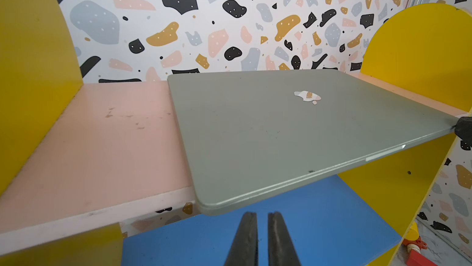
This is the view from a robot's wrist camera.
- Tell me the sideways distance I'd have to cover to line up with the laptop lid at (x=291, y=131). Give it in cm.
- 2.3cm right.
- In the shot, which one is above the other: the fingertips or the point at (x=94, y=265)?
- The fingertips.
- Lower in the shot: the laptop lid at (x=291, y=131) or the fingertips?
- The fingertips.
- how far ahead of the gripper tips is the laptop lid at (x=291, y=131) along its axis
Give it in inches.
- Approximately 3.3in.
